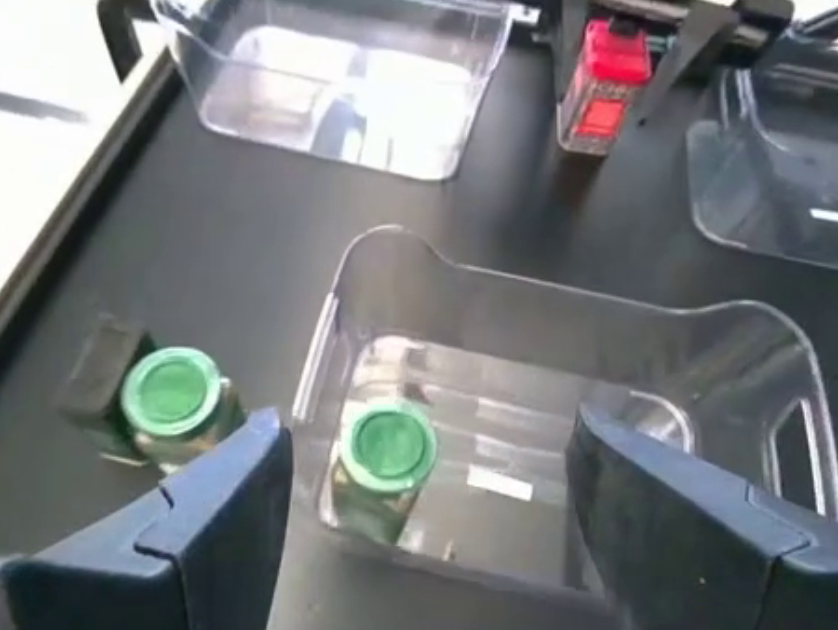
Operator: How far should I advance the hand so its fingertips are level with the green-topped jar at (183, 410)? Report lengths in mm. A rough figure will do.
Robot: Approx. 153 mm.
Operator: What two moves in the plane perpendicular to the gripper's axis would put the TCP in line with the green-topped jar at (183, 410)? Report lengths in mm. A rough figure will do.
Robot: 98 mm left; 72 mm down.
